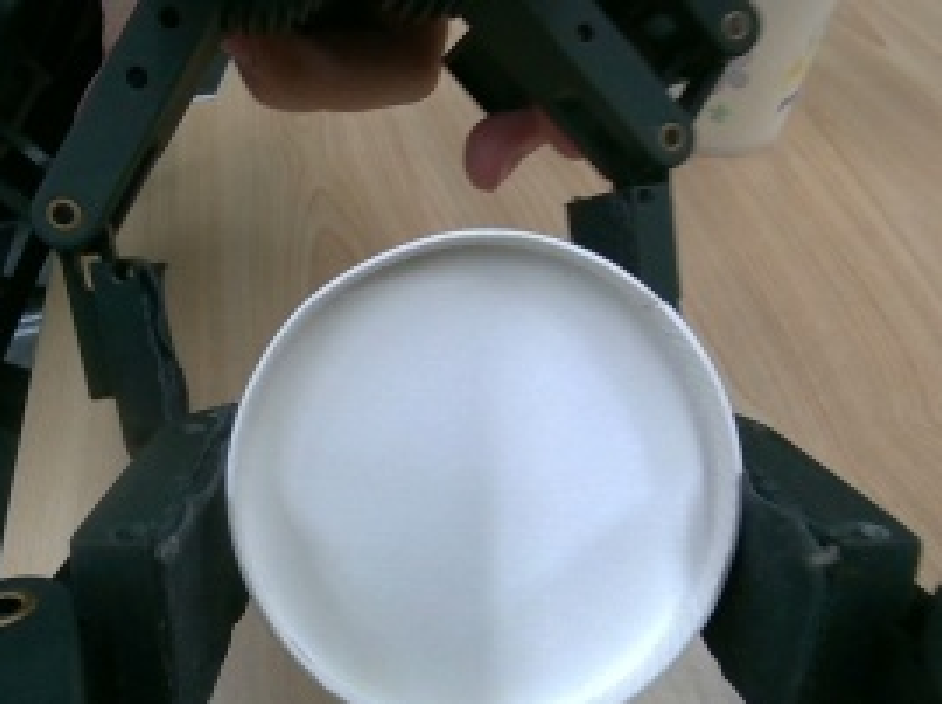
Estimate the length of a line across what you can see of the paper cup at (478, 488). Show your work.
Real size ≈ 5.1 cm
Endpoints: (229, 488), (737, 488)
Size in the image = 737 - 229 = 508 px
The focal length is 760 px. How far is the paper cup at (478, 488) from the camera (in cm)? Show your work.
Depth = focal length * real size / size in the image = 760 * 5.1 / 508 = 7.6 cm
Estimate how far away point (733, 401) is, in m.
0.250
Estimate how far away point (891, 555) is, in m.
0.065
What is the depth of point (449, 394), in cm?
7.8
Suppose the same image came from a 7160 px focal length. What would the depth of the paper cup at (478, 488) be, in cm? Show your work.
Depth = focal length * real size / size in the image = 7160 * 5.1 / 508 = 71.9 cm
